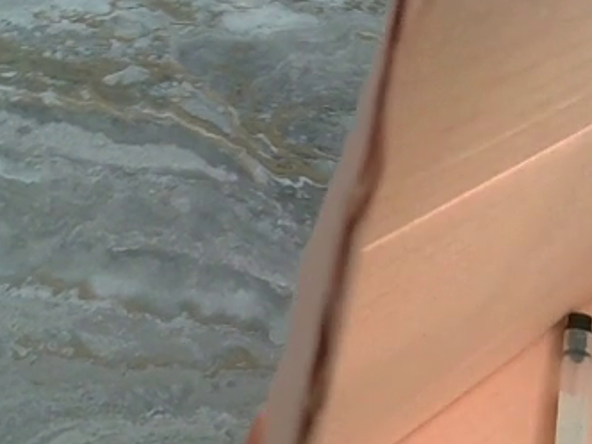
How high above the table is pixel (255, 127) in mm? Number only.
0

